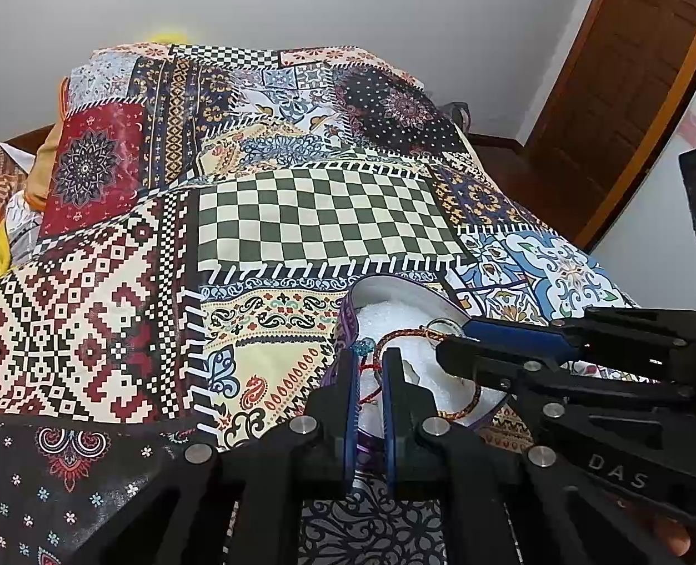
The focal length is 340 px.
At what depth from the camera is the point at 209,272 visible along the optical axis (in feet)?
0.64

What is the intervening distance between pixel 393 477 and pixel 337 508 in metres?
0.07

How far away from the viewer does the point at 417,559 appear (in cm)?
10.7

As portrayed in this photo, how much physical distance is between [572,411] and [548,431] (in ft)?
0.03

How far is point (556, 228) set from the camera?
59.90 inches

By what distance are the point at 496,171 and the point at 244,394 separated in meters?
1.98

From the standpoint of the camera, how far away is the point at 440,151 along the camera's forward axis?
595mm

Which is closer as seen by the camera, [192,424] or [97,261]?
[192,424]

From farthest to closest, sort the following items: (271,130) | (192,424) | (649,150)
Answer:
(649,150) > (271,130) > (192,424)

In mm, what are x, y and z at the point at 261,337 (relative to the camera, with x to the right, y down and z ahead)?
(-45, 28, 172)

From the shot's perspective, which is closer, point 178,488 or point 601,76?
point 178,488

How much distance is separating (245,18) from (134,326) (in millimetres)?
1315

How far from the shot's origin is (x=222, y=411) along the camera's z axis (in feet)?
0.49

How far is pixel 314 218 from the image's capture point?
24.8 centimetres

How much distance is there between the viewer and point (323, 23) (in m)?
1.08

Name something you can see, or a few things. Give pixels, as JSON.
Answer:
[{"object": "wooden door", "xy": [646, 44]}]

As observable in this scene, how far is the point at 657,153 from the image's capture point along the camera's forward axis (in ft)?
2.35

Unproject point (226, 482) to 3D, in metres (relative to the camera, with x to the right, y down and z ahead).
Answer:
(-0.029, 0.046, 0.065)
